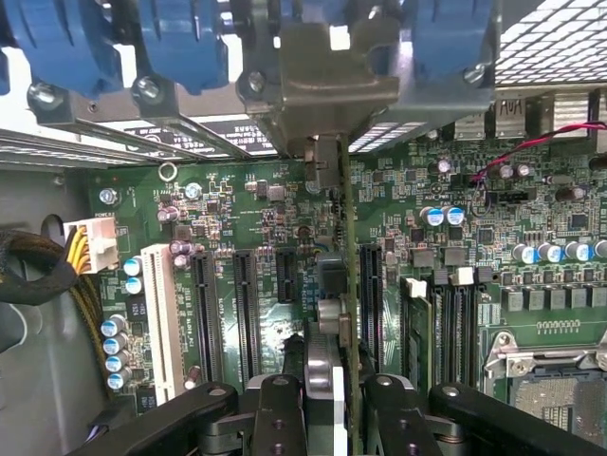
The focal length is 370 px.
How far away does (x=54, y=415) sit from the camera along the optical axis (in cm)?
16.0

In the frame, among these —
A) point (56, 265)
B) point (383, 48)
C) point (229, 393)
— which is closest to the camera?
point (383, 48)

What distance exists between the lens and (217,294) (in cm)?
18.5

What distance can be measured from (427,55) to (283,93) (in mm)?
26

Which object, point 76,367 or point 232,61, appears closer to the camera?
point 232,61

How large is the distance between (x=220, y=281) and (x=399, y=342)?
95mm

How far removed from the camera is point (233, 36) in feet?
0.21

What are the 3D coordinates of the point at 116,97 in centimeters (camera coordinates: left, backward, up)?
(3.6, -7.1, 2.6)

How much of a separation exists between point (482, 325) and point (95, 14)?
0.645 feet

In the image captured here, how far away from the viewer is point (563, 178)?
0.18 metres

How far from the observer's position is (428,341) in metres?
0.16

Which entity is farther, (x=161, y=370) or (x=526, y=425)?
(x=161, y=370)

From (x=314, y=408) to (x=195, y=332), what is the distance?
4.06 inches

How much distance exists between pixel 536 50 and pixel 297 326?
14.6cm

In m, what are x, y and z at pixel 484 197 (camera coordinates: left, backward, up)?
(-0.087, -0.178, 0.017)

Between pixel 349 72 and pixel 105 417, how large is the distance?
19.0cm

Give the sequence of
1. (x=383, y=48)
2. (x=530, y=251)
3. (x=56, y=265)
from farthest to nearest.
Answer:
(x=530, y=251) → (x=56, y=265) → (x=383, y=48)

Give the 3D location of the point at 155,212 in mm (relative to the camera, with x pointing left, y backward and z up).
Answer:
(72, -181, 10)

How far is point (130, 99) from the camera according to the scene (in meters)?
0.07

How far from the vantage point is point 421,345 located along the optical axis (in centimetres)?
16.4

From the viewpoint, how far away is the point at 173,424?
0.08 meters

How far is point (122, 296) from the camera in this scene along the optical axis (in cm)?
18.6

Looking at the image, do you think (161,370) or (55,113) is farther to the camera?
(161,370)
